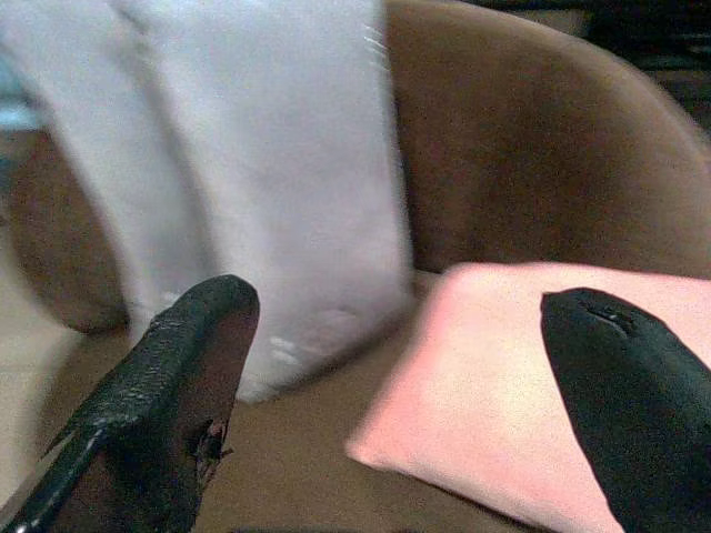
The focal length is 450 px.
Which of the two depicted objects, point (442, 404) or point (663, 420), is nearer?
point (663, 420)

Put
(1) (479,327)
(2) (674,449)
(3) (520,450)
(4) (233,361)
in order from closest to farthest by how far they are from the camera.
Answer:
(2) (674,449)
(4) (233,361)
(3) (520,450)
(1) (479,327)

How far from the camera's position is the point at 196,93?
39.6 centimetres

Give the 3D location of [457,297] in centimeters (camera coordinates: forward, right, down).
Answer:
(50.7, 11.1, 3.4)

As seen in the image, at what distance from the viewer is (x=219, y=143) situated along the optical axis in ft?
1.347

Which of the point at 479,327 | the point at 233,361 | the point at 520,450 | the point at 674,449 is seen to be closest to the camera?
the point at 674,449

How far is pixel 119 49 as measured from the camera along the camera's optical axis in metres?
0.413

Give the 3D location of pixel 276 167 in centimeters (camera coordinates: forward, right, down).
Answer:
(42.7, -7.7, -9.4)

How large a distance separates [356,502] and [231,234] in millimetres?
290

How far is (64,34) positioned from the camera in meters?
0.434

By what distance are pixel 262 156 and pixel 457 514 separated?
391 millimetres

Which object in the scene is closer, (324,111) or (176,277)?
(324,111)

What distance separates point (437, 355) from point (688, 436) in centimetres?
40.7

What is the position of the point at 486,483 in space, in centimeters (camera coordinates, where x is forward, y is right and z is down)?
(38.7, 11.0, 18.6)

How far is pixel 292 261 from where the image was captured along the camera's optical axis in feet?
1.500

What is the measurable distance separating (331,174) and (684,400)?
41.3 cm

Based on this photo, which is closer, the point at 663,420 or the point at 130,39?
the point at 663,420

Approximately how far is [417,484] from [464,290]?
210 millimetres

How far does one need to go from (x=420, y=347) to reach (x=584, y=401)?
0.410 metres

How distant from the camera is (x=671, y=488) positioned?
6.3 cm

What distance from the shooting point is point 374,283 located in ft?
1.736

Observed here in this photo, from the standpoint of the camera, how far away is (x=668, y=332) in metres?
0.074

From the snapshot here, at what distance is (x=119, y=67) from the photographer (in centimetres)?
44.1
